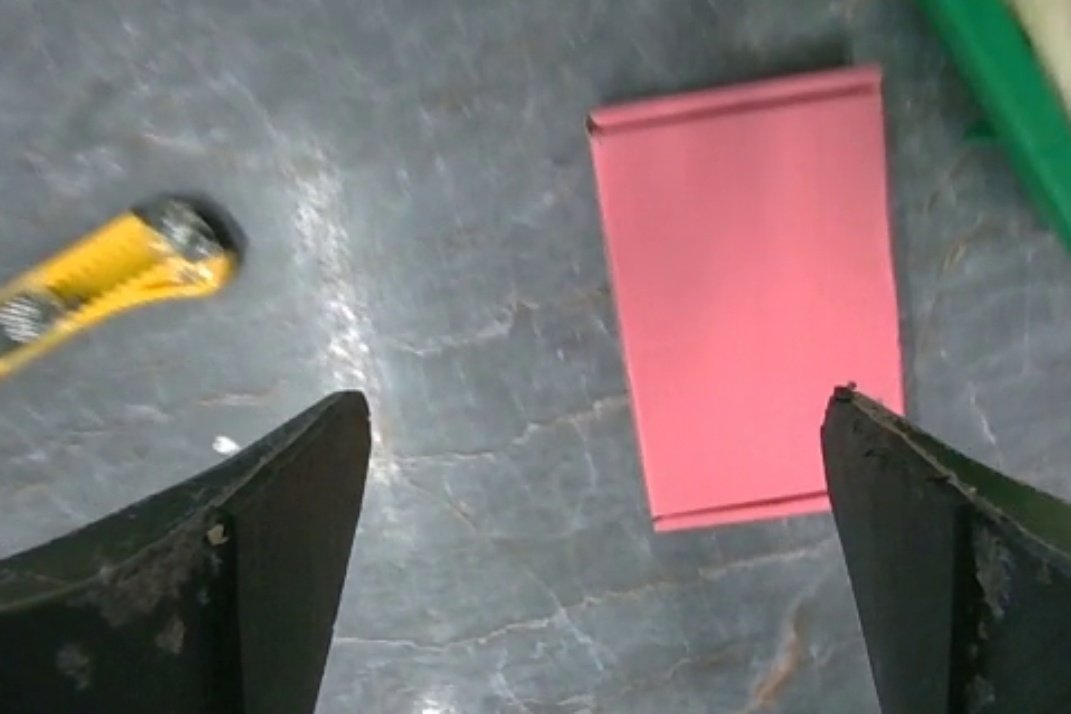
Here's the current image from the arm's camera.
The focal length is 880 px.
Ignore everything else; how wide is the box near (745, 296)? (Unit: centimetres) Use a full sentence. In reality, the box near (745, 296) is 8.0 cm wide.
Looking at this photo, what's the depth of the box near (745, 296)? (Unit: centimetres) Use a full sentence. The depth of the box near (745, 296) is 25.2 cm.
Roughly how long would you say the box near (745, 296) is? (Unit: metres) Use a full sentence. Measured along its longest side, the box near (745, 296) is about 0.129 m.
